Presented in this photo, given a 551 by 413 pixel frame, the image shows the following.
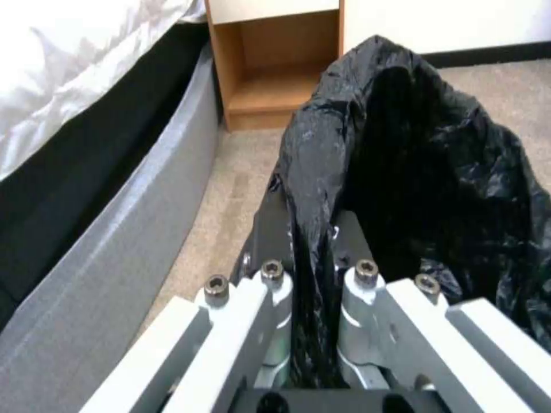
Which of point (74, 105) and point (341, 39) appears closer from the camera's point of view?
point (74, 105)

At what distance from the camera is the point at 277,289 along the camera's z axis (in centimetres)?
8.9

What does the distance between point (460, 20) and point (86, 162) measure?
3.999 ft

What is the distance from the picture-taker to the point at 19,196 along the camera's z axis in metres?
0.359

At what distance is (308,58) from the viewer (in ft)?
3.745

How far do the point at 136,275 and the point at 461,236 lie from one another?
0.525 m

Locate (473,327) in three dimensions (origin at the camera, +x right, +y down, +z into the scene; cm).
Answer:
(5.1, 2.4, 7.2)

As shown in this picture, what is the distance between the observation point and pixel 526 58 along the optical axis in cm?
105.1

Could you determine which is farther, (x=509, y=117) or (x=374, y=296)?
(x=509, y=117)

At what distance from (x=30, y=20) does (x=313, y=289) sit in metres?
0.434

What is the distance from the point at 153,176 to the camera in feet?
1.835

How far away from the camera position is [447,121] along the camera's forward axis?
0.197m

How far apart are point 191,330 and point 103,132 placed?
0.504 m

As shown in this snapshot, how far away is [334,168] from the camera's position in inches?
4.55

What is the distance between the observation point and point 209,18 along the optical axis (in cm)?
81.7

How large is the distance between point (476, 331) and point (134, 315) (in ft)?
1.913

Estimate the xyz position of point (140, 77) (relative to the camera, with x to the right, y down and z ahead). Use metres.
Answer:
(-0.281, -0.201, 0.583)

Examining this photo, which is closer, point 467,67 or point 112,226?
point 112,226

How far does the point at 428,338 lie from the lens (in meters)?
0.064

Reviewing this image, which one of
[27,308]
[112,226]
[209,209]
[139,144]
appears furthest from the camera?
[209,209]

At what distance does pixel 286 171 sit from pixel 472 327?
0.076m

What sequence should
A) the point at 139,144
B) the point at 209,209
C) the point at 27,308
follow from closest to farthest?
1. the point at 27,308
2. the point at 139,144
3. the point at 209,209

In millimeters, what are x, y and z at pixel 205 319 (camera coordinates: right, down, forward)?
(-20, 25, 82)
